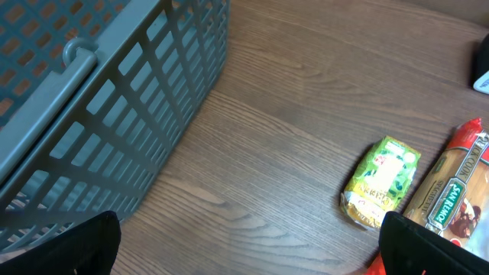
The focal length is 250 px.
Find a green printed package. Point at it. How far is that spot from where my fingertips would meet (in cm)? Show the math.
Where the fingertips would meet: pixel (242, 225), depth ≈ 9.5 cm
Green printed package: pixel (374, 193), depth ≈ 34.4 cm
Forward = object depth - fingertip depth = 34.4 - 9.5 = 24.9 cm
Right of the fingertips ≈ 18.2 cm
Down from the fingertips ≈ 4.4 cm
Distance = √(forward² + right² + down²) = √(24.9² + 18.2² + 4.4²) = 31.2 cm
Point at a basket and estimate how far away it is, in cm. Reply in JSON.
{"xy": [90, 134], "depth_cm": 18.8}
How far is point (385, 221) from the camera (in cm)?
8.7
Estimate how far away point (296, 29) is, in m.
0.496
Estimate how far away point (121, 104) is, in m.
0.223
